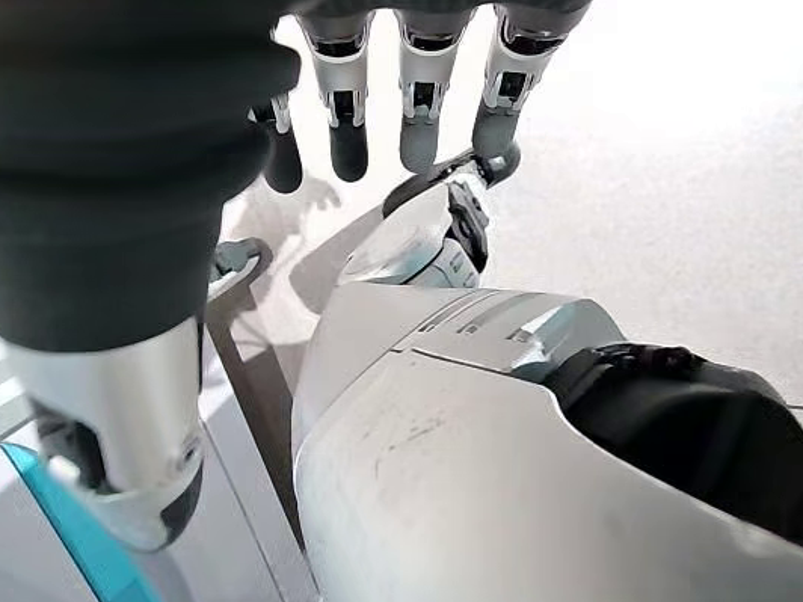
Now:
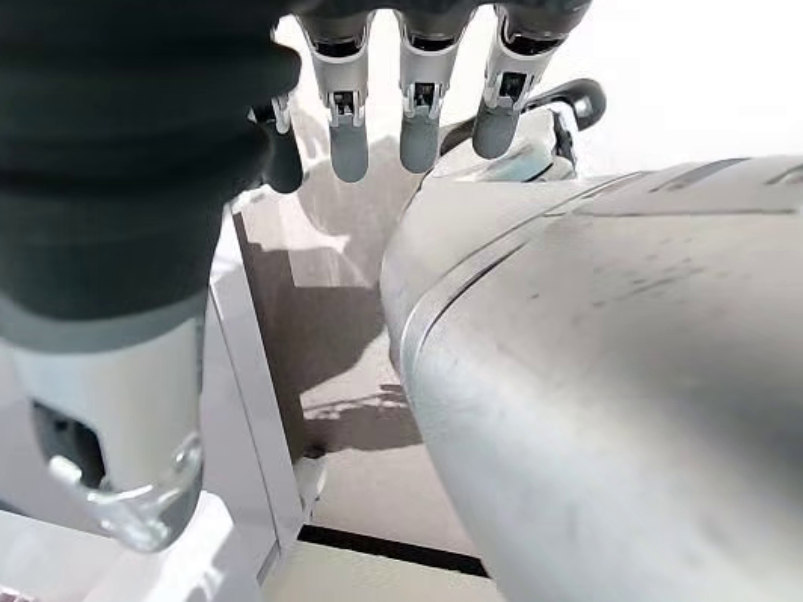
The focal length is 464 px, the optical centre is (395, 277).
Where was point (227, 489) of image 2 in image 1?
[229, 581]
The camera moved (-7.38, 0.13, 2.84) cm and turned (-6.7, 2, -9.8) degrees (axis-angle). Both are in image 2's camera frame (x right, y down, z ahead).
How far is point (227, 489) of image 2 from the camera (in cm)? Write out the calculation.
In image 1: (229, 581)
Lens distortion: small
Corrected for the turn = (229, 581) rotated by (6.7, -2, 9.8) degrees = (179, 481)
Disparity in x = 179 - 227 = -48 px
Pixels from centre = 179 - 395 = -216 px
Depth = (focal length * move right - pixels from centre * move ahead) / disparity = (464 * (-7.38) - (-216) * 2.84) / (-48) = (-3424.32 - (-613.44)) / (-48) = -2810.88 / (-48) = 58.6 cm
